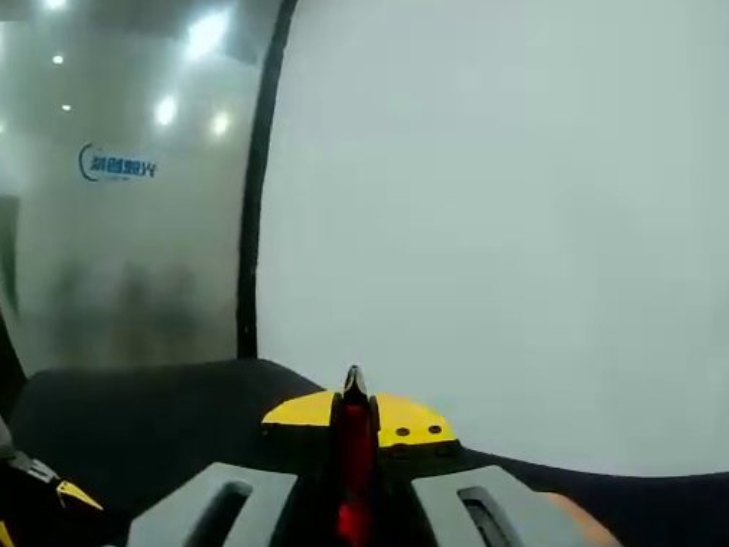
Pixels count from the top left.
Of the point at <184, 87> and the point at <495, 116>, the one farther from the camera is the point at <184, 87>.
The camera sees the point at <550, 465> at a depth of 32.2 centimetres.
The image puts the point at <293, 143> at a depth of 75.9 centimetres.
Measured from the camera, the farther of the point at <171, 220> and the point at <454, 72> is the point at <171, 220>.
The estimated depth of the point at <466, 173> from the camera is 43.1 centimetres.
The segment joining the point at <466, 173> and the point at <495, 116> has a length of 10.5 centimetres.
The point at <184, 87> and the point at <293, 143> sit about 41.3 centimetres from each other.
